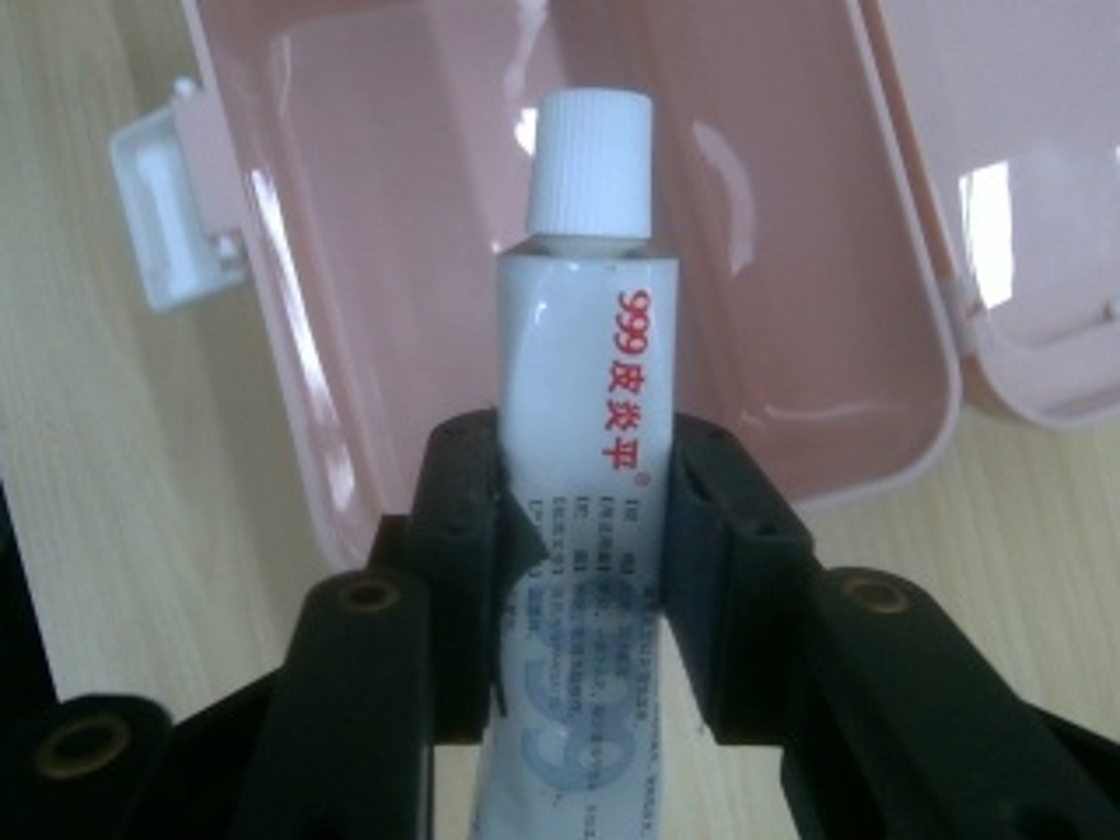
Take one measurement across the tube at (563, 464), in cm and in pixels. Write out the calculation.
Physical size ≈ 1.9 cm
Opposite edges: (506, 462), (667, 470)
Size in the image = √((667 − 506)² + (470 − 462)²) = 161 px
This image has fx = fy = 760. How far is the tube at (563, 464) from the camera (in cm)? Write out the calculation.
Distance = focal length × physical size ÷ size in the image = 760 × 1.9 ÷ 161 = 9.0 cm
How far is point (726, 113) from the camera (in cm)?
25.9
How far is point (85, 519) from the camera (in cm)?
28.3
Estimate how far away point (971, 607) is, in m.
0.313
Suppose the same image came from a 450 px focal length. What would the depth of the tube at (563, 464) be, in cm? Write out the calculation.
Distance = focal length × physical size ÷ size in the image = 450 × 1.9 ÷ 161 = 5.3 cm
